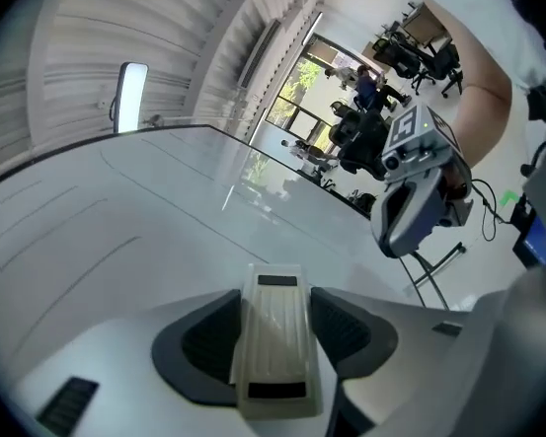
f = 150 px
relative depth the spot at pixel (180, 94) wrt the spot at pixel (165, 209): 47.8 inches
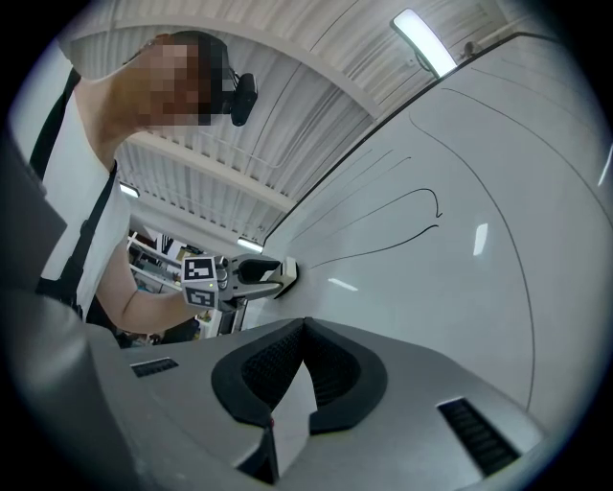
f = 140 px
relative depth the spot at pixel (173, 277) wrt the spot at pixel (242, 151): 26.4 inches
